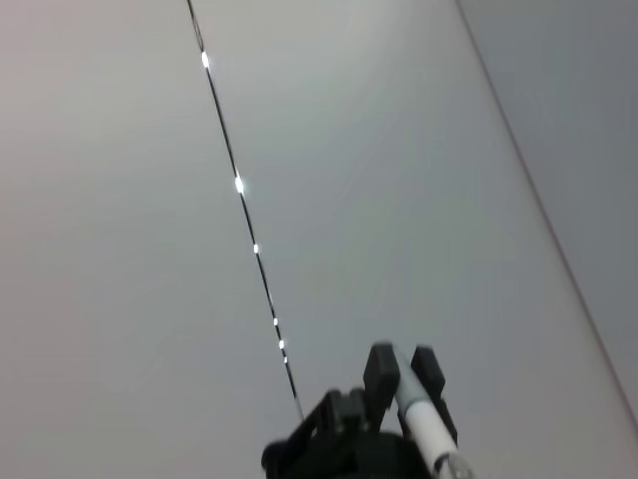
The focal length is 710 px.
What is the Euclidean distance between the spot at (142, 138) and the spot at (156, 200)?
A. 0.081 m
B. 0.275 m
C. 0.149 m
A
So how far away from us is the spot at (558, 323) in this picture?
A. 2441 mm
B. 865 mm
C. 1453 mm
B
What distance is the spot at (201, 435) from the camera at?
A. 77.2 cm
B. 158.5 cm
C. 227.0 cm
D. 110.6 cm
A
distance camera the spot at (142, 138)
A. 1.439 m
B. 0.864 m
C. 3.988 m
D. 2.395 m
B
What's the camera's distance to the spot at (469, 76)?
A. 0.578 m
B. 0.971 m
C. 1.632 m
B
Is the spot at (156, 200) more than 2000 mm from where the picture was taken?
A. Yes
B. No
B
